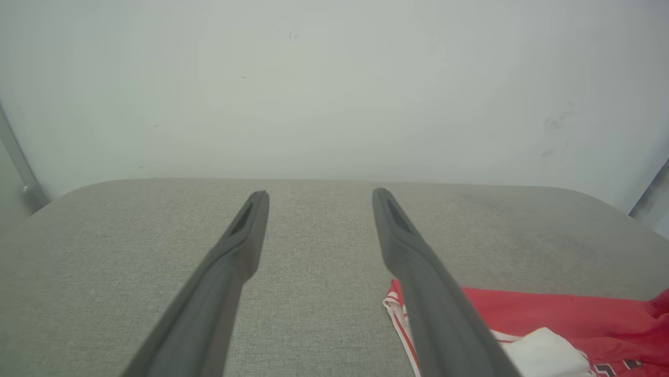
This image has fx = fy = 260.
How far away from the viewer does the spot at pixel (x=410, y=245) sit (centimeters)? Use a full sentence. From where the picture was taken, the spot at pixel (x=410, y=245) is about 7.8 centimeters away.
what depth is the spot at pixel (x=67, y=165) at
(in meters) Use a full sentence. In this image, the depth of the spot at pixel (x=67, y=165) is roughly 0.642 meters.
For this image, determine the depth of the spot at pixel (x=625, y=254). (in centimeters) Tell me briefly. The spot at pixel (x=625, y=254) sits 38.7 centimeters from the camera.
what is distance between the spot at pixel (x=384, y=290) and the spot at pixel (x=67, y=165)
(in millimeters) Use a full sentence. Measured in 3D, the distance from the spot at pixel (x=384, y=290) to the spot at pixel (x=67, y=165) is 837 millimeters.
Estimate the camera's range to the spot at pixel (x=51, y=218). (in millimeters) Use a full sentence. The spot at pixel (x=51, y=218) appears at a camera distance of 370 millimeters.
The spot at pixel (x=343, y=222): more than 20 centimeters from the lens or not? yes
